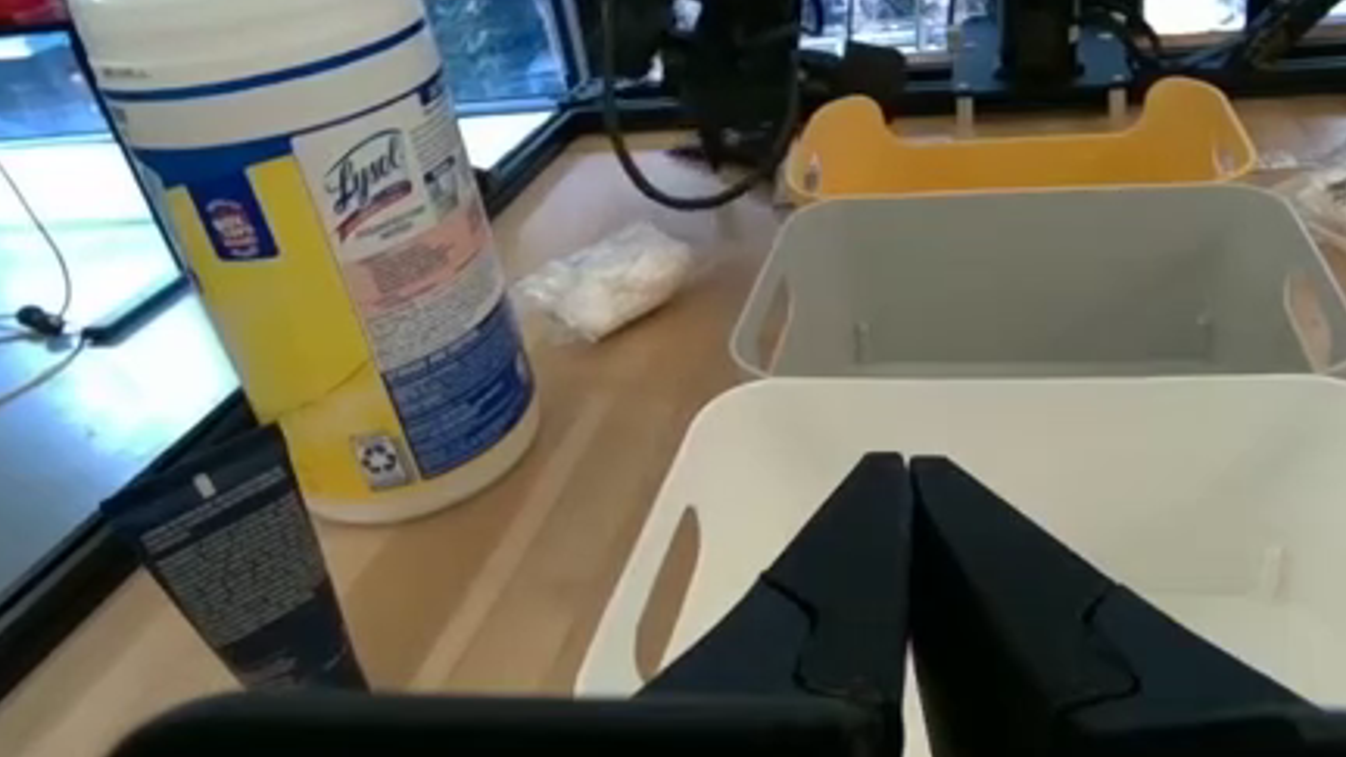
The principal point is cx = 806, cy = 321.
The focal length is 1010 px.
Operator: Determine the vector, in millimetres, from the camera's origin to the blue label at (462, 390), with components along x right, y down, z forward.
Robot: (-134, 27, 394)
